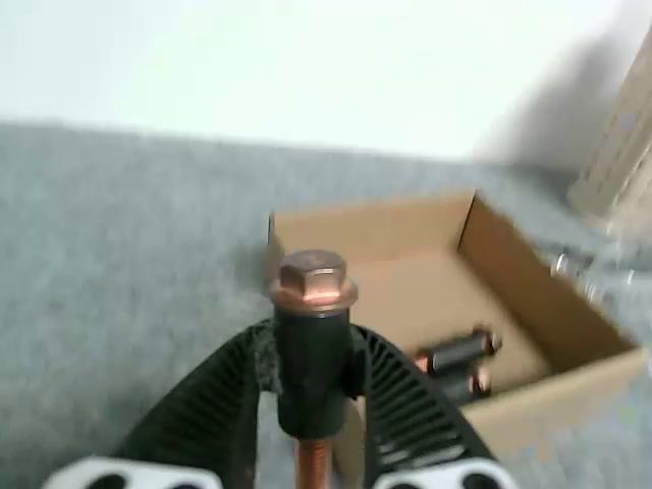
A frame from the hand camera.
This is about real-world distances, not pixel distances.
Going straight from the spot at pixel column 561, row 454 to the spot at pixel column 391, row 365 covers 6.9 in.
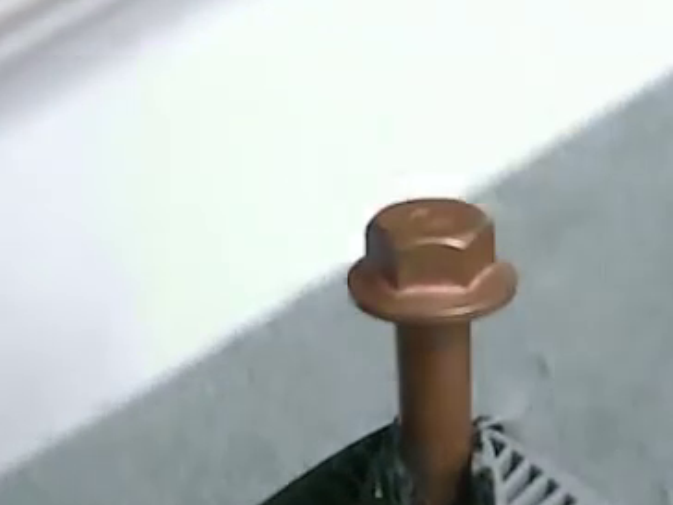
Going straight from the spot at pixel column 87, row 491 to the spot at pixel column 24, row 420 covers 2.4 in.
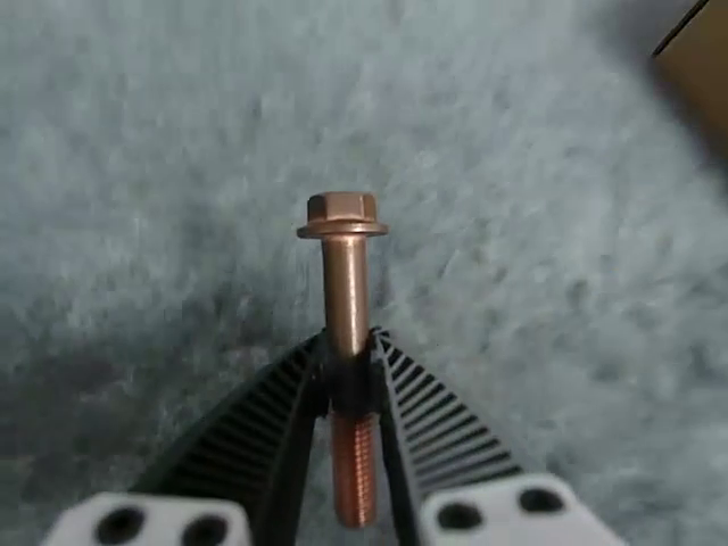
Going straight from the spot at pixel column 294, row 471 to the spot at pixel column 516, row 191 covers 6.5 in.
